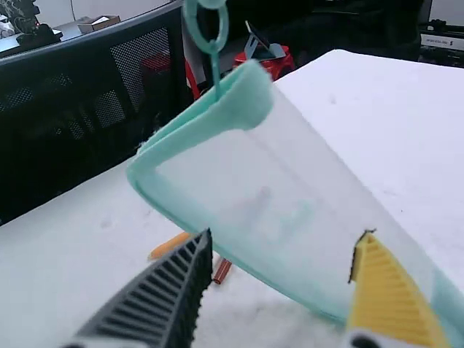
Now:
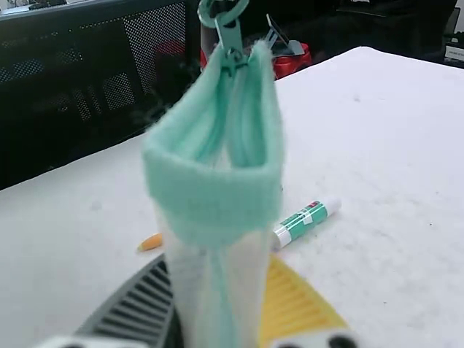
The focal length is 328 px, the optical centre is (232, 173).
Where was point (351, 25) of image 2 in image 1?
[328, 23]
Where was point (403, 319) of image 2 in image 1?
hidden
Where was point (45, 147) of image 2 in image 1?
[45, 170]
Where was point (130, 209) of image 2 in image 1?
[133, 221]
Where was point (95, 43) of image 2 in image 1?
[86, 69]
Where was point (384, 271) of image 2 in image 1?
hidden
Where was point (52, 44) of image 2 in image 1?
[45, 74]
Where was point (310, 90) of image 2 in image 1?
[290, 95]
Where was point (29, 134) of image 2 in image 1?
[29, 159]
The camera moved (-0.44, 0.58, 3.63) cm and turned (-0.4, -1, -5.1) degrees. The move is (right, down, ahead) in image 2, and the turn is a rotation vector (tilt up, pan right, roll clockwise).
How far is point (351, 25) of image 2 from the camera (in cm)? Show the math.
Same point in image 1: (328, 23)
Lens distortion: small
Corrected for the turn = (328, 23) rotated by (0.4, 1, 5.1) degrees = (348, 29)
Disparity in y = 29 - 25 = 4 px, too small to triangulate
Depth: about 160.0 cm
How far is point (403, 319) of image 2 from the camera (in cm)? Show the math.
Same point in image 1: hidden, so can't triangulate
Depth: about 23.9 cm
